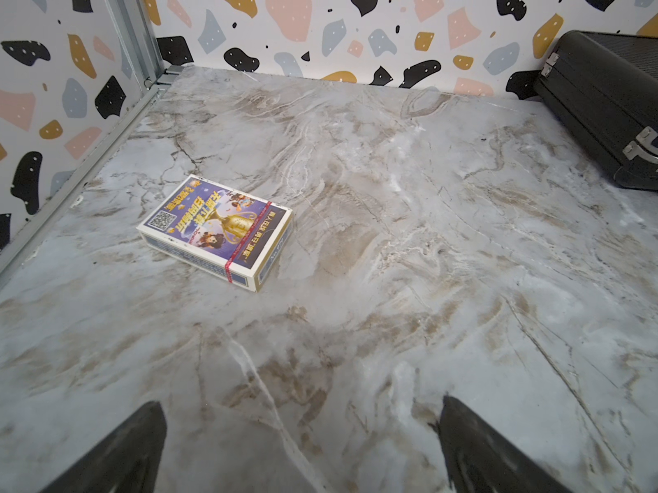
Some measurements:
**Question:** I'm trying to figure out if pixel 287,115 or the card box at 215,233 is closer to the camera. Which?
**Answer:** card box at 215,233

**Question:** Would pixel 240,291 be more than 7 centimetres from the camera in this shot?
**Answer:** yes

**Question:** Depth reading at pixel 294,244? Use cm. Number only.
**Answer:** 20.0

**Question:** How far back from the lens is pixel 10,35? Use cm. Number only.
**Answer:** 21.8

